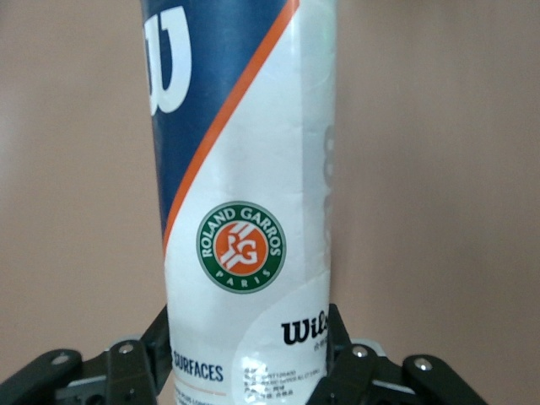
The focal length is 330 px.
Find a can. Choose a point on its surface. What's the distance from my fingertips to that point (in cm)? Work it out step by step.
Where the fingertips would meet: pixel (252, 329), depth ≈ 16.4 cm
Can: pixel (240, 69), depth ≈ 9.3 cm
Forward = object depth − fingertip depth = 9.3 − 16.4 = -7.1 cm
Right of the fingertips ≈ 0.1 cm
Down from the fingertips ≈ -10.1 cm
Distance = √(forward² + right² + down²) = √((-7.1)² + 0.1² + (-10.1)²) = 12.3 cm
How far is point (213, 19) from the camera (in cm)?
9.1
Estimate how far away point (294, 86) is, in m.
0.10
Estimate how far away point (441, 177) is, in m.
0.33
